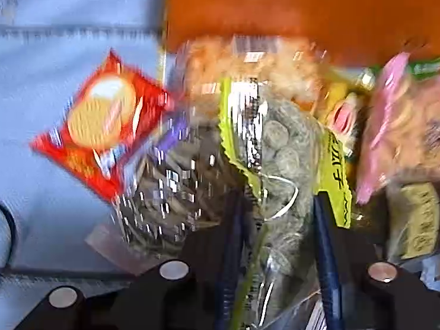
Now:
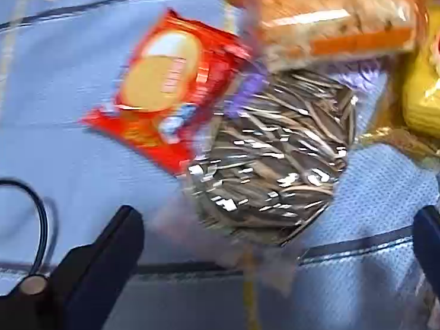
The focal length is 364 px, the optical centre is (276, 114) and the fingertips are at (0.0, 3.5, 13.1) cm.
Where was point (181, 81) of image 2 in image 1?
[117, 122]
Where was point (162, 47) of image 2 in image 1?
[103, 90]
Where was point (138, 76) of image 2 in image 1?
[82, 114]
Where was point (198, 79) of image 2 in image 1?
[130, 122]
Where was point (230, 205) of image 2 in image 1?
[149, 231]
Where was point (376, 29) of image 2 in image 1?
[282, 101]
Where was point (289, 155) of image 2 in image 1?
[199, 196]
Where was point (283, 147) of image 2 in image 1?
[195, 190]
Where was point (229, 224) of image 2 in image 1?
[147, 247]
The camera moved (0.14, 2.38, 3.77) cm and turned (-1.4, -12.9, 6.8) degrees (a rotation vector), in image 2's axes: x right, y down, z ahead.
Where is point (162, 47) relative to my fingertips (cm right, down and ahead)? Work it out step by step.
In image 1: (103, 90)
Lens distortion: significant, but it mostly cancels in the depth
Without the rotation = (103, 90) rotated by (1.4, 12.9, -6.8) degrees = (193, 98)
Shift in y = 98 - 47 = 51 px
Pixels from centre = 98 - 114 = -16 px
Depth = (focal length · move down - pixels from centre · move ahead) / shift = (364 · 2.38 - (-16) · 3.77) / 51 = (866.32 - (-60.32)) / 51 = 926.64 / 51 = 18.2 cm
Right of the camera ≈ -6.0 cm
Down from the camera ≈ -3.5 cm
From the fingertips = (right, down, depth) - fingertips = (-6.0, -3.5, 18.2) - (0.0, 3.5, 13.1) = (-6.0, -7.0, 5.1) cm
Is that point where the fingertips would close? no
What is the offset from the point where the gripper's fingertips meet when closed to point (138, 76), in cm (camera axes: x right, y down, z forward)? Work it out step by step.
In image 1: (82, 114)
Lens distortion: too large to triangulate
Estimated depth ≈ 16.7 cm
Right of the camera ≈ -6.7 cm
Down from the camera ≈ -1.8 cm
From the fingertips = (right, down, depth) - fingertips = (-6.7, -1.8, 16.7) - (0.0, 3.5, 13.1) = (-6.7, -5.3, 3.6) cm
Is that point where the fingertips would close? no
